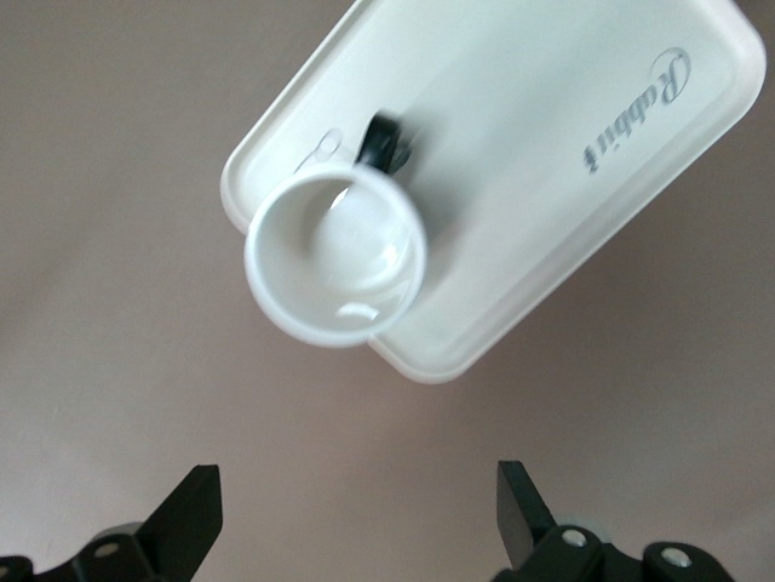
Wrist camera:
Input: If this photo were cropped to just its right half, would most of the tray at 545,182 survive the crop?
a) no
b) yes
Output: b
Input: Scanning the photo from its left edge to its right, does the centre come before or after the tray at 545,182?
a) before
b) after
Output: a
